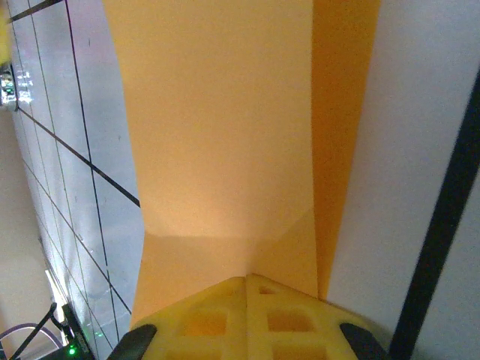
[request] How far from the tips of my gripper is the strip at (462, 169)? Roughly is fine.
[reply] It measures 7 centimeters.
